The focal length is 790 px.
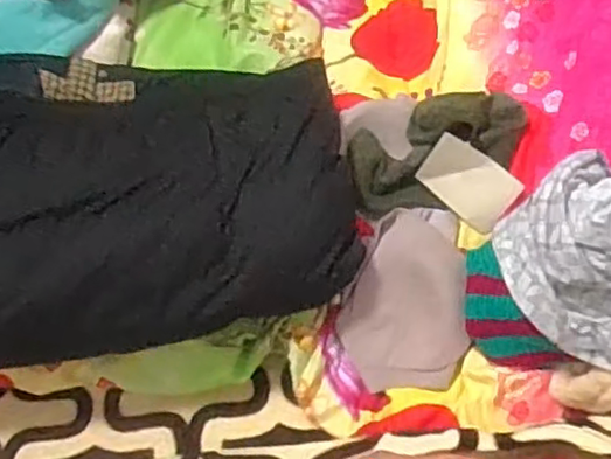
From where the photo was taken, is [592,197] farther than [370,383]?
No

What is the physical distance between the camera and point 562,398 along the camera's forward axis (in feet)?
2.767

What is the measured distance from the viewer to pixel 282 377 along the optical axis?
92.4 centimetres

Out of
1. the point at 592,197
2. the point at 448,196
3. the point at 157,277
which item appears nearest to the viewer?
the point at 592,197

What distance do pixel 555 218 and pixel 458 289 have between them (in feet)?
0.594

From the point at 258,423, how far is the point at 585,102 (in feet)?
1.718

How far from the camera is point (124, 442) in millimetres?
958

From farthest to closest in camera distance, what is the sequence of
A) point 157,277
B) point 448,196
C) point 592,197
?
point 448,196, point 157,277, point 592,197

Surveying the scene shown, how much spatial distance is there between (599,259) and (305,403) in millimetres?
364

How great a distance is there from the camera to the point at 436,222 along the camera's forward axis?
3.046 feet

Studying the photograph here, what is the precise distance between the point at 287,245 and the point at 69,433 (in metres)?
0.374

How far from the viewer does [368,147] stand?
3.171 feet

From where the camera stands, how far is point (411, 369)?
89.9 centimetres

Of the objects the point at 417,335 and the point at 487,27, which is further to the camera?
the point at 487,27

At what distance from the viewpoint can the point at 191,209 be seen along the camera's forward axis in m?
0.828

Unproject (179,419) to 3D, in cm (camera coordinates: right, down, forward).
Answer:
(-14.4, 21.8, 93.1)

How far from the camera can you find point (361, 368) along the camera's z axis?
0.900 metres

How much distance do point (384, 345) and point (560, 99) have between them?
13.75 inches

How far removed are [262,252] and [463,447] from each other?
0.914 feet

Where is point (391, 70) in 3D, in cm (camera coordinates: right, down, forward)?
(12.1, -22.1, 108.0)

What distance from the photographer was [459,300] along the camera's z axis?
0.898 metres

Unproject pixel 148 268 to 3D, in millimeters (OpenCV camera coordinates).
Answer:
(-162, 39, 833)
